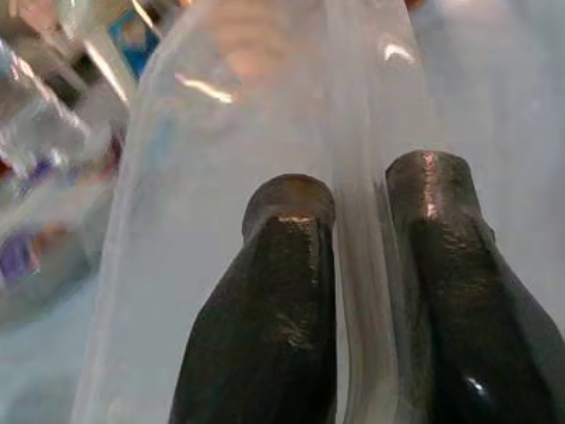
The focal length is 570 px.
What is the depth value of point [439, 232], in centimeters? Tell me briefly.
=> Around 7.3 centimetres.
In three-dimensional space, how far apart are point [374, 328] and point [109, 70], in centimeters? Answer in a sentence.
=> That's roughly 35.1 centimetres.
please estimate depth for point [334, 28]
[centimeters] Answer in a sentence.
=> I'd estimate 11.4 centimetres.
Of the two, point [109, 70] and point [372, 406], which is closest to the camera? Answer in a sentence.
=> Point [372, 406] sits closer.
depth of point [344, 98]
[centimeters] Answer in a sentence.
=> Its depth is about 10.5 centimetres.
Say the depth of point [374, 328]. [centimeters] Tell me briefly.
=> About 8.5 centimetres.
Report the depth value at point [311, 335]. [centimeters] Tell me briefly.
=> About 6.2 centimetres.
